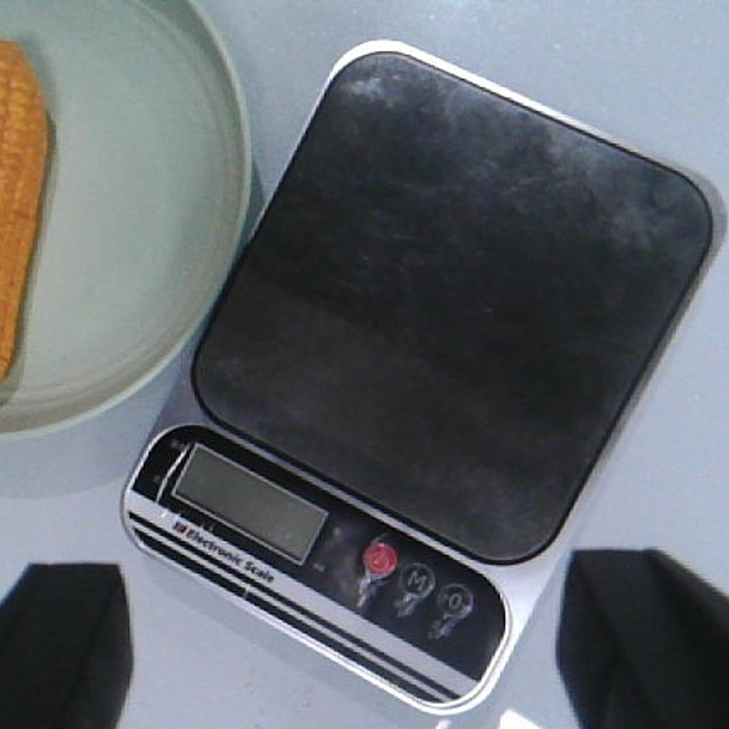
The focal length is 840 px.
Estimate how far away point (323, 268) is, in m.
0.287
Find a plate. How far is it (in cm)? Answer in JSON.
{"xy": [145, 204], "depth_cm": 33.0}
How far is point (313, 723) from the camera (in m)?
0.318
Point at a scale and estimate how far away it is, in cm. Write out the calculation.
Position in the image: (463, 277)
Opposite edges: (289, 632), (544, 109)
Span in the image = √((544 − 289)² + (632 − 109)²) = 582 px
Actual span ≈ 19.8 cm
Depth = focal length × actual span / span in the image = 840 × 19.8 / 582 = 28.6 cm
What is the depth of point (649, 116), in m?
0.312
